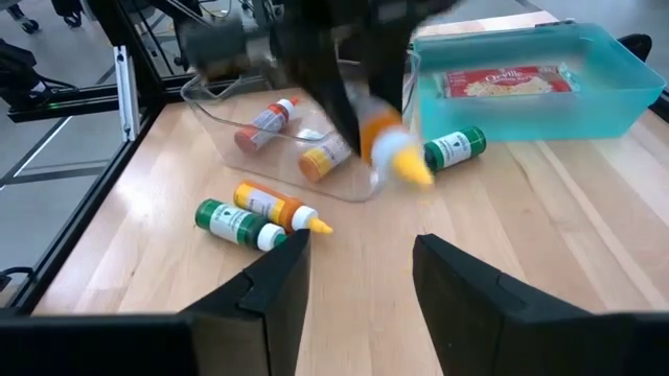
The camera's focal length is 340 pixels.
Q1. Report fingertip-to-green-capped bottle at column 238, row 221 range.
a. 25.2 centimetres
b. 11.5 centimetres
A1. a

